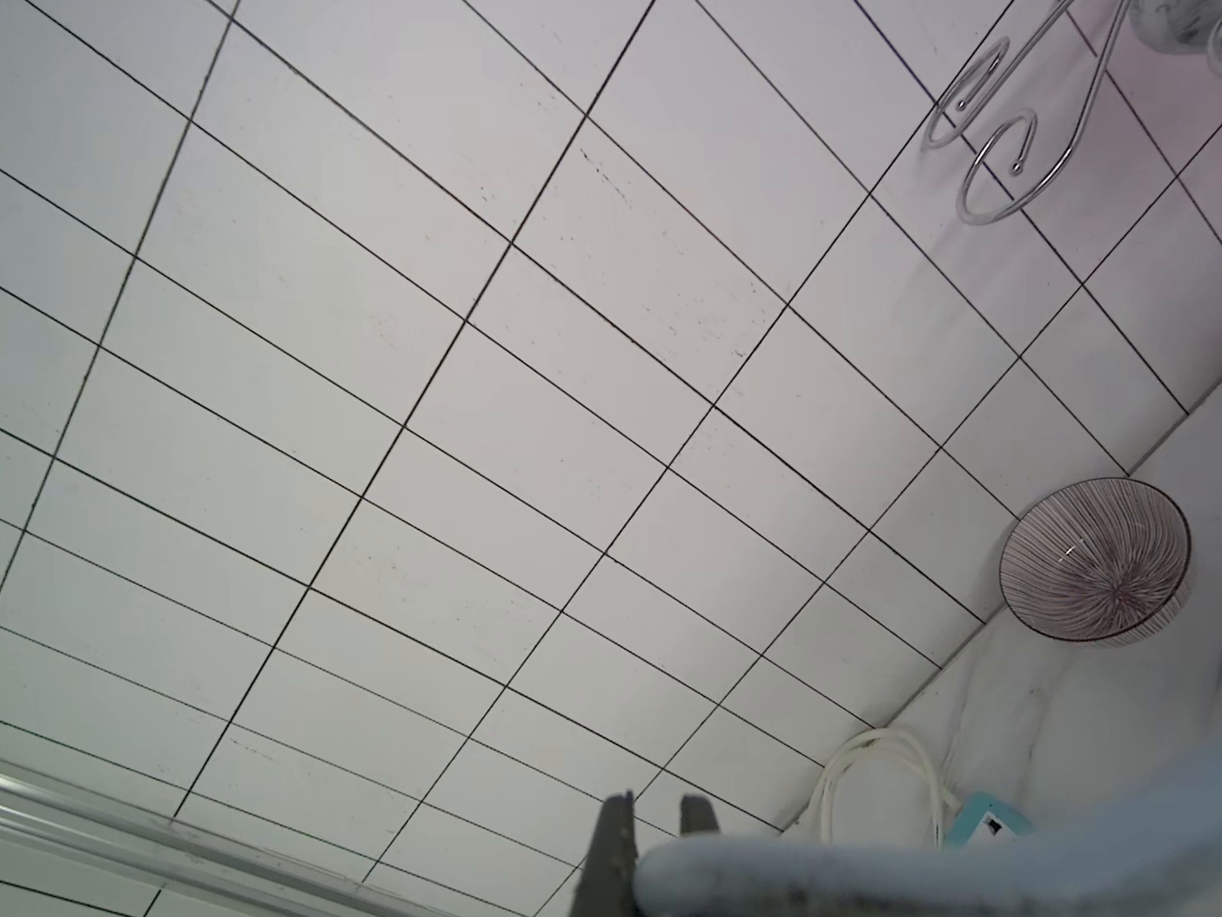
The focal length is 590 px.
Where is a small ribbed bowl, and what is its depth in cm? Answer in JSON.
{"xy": [1093, 569], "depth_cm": 40.7}
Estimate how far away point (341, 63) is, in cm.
29.8
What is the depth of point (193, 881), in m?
0.456
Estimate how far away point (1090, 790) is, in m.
0.355
